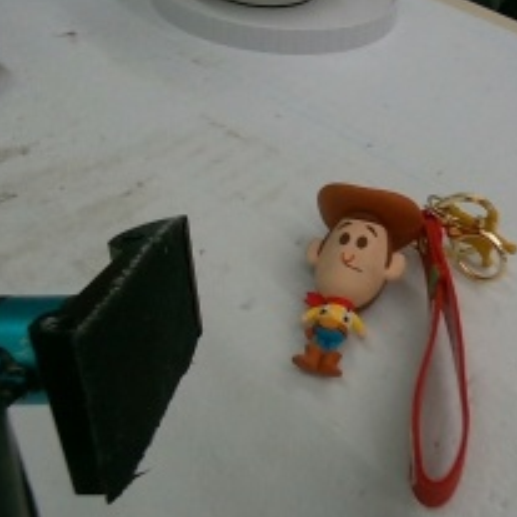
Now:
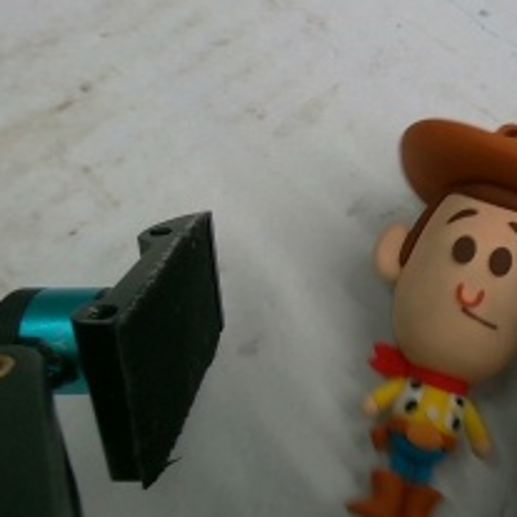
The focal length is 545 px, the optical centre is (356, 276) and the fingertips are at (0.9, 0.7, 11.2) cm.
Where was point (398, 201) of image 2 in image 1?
[321, 237]
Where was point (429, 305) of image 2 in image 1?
[329, 265]
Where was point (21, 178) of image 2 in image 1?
[106, 230]
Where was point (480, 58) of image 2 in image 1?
[367, 167]
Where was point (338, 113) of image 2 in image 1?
[288, 196]
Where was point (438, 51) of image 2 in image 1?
[343, 164]
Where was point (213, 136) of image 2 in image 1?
[216, 207]
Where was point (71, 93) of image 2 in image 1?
[131, 187]
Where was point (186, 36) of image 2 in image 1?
[196, 158]
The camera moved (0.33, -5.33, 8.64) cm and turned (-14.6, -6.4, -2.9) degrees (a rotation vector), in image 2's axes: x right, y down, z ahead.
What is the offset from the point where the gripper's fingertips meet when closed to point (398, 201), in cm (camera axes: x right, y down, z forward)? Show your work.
In image 1: (321, 237)
Lens distortion: small
With the camera's turn undone = (321, 237) rotated by (14.6, 6.4, 2.9) degrees = (388, 91)
Shift in y = 91 - 201 = -110 px
Pixels from centre = 91 - 276 = -185 px
Depth = (focal length · move down - pixels from centre · move ahead) / shift = (545 · (-5.33) - (-185) · 8.64) / (-110) = (-2904.85 - (-1598.4)) / (-110) = -1306.45 / (-110) = 11.9 cm
Right of the camera = (x - centre x) · depth / focal length = (398 - 356) · 11.9 / 545 = 0.9 cm
Down from the camera = (y - centre y) · depth / focal length = (201 - 276) · 11.9 / 545 = -1.6 cm
From the fingertips = (right, down, depth) - fingertips = (0.9, -1.6, 11.9) - (0.9, 0.7, 11.2) = (0.0, -2.3, 0.7) cm
Between the fingers? no
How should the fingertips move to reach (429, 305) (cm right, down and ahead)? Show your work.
In image 1: (329, 265)
Lens distortion: small
With the camera's turn undone = (329, 265) rotated by (14.6, 6.4, 2.9) degrees = (395, 122)
Shift in y = 122 - 305 = -183 px
Pixels from centre = 122 - 276 = -154 px
Depth = (focal length · move down - pixels from centre · move ahead) / shift = (545 · (-5.33) - (-154) · 8.64) / (-183) = (-2904.85 - (-1330.56)) / (-183) = -1574.29 / (-183) = 8.6 cm
Right of the camera = (x - centre x) · depth / focal length = (429 - 356) · 8.6 / 545 = 1.2 cm
Down from the camera = (y - centre y) · depth / focal length = (305 - 276) · 8.6 / 545 = 0.5 cm
From the fingertips = (right, down, depth) - fingertips = (1.2, 0.5, 8.6) - (0.9, 0.7, 11.2) = (0.3, -0.2, -2.6) cm
Between the fingers? yes
